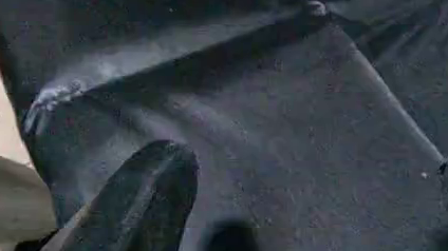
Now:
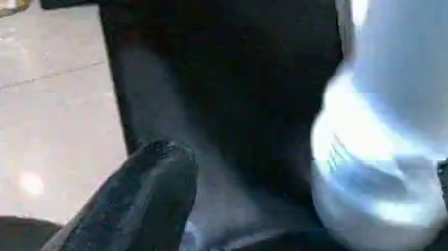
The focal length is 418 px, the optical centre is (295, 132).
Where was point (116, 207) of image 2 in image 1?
on the gripper
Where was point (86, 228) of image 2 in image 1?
on the gripper
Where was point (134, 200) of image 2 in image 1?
on the gripper
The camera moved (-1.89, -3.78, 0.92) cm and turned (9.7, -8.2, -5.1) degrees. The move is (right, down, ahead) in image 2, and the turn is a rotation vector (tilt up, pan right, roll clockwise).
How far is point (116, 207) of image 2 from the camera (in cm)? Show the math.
Same point in image 1: it moves with the camera, so can't triangulate
Depth ≈ 7.2 cm
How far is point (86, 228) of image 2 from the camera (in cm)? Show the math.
Same point in image 1: it moves with the camera, so can't triangulate
Depth ≈ 6.8 cm
